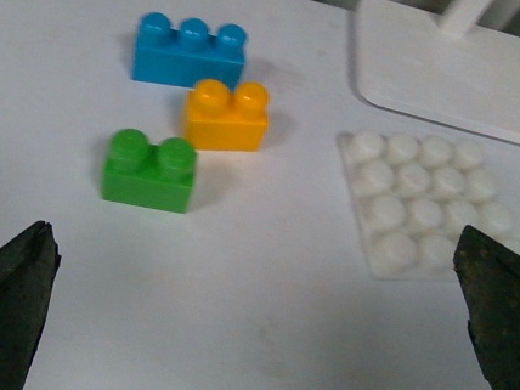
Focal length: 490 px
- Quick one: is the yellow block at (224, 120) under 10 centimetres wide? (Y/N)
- Y
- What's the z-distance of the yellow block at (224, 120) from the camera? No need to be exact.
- ~37 centimetres
